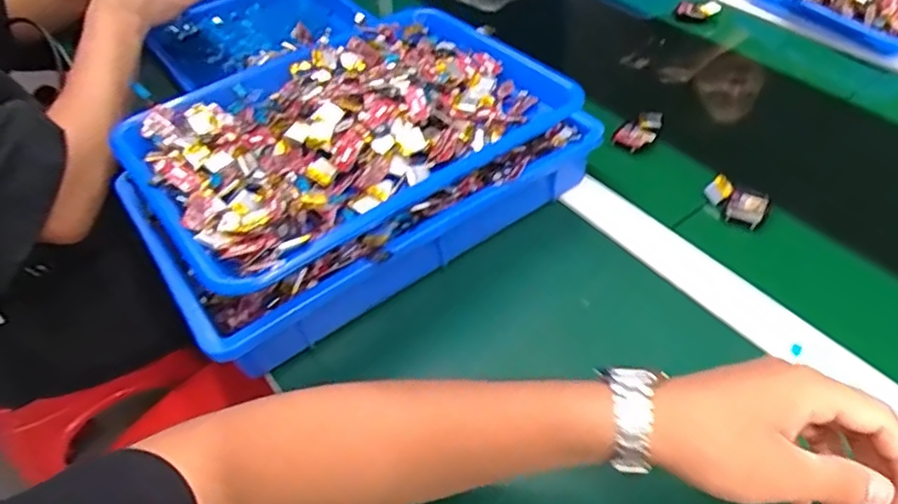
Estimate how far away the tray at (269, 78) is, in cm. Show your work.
Edges: (173, 244), (524, 54)
True span ~ 33.4 cm
Span in pixels = sqrt((524 - 173)**2 + (244 - 54)**2) = 399 px
Focal length ~ 630 px
Distance = focal length * true span / span in pixels = 630 * 33.4 / 399 = 52.7 cm
